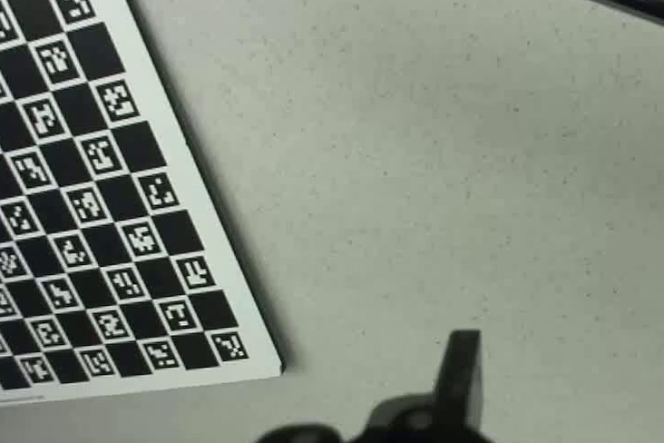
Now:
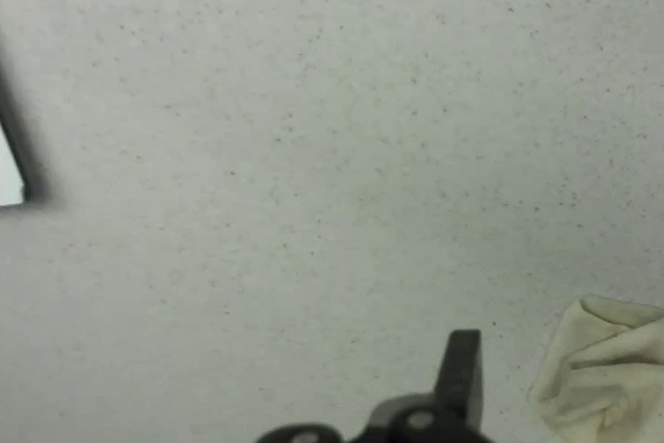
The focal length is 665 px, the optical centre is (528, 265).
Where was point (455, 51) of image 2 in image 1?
[625, 249]
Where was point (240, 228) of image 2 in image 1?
hidden
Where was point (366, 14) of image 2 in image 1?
[549, 226]
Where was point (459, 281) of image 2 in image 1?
[630, 419]
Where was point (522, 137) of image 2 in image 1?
out of view
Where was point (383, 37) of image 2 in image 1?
[564, 242]
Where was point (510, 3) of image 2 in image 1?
out of view
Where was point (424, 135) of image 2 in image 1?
[599, 312]
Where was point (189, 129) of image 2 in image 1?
[405, 312]
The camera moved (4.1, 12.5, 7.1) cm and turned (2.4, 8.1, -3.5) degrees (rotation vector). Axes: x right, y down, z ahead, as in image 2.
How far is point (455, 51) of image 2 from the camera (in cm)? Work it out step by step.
Match in image 1: (625, 249)
Lens distortion: small
Corrected for the turn = (625, 249) rotated by (-2.4, -8.1, 3.5) degrees = (530, 280)
Parallax in y = 280 − 51 = 229 px
Pixels from centre = 280 − 265 = 15 px
Depth = (focal length × move down − pixels from centre × move ahead) / parallax = (665 × 12.5 − 15 × 7.1) / 229 = (8312.5 − 106.5) / 229 = 8206 / 229 = 35.8 cm
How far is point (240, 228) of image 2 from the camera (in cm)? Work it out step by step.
Match in image 1: hidden, so can't triangulate
Depth ≈ 41.2 cm
